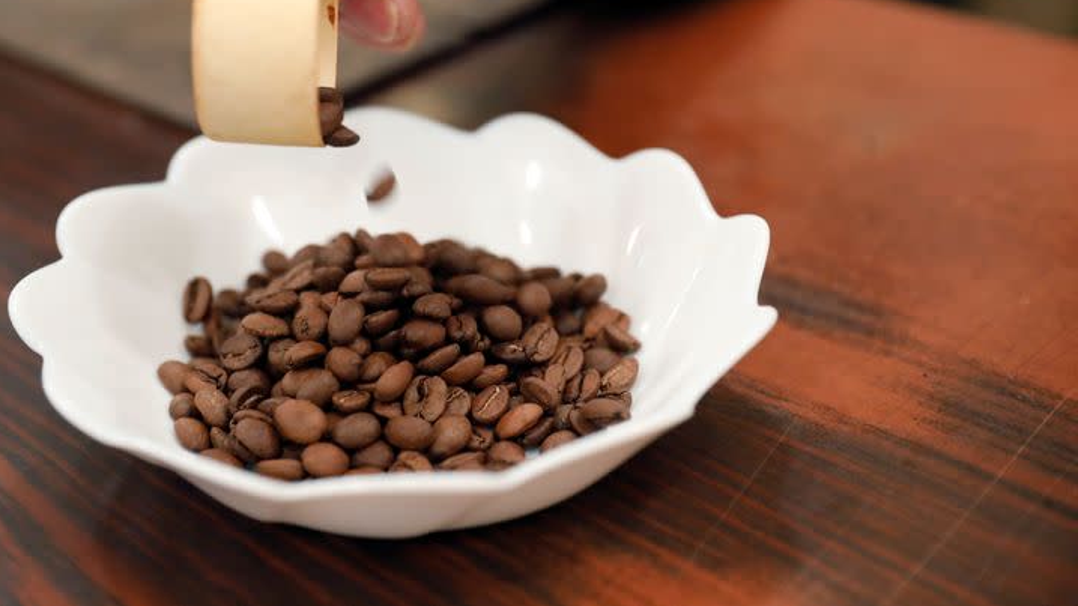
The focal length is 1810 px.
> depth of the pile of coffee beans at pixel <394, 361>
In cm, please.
About 37.4 centimetres.
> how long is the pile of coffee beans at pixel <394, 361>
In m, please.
About 0.099 metres.
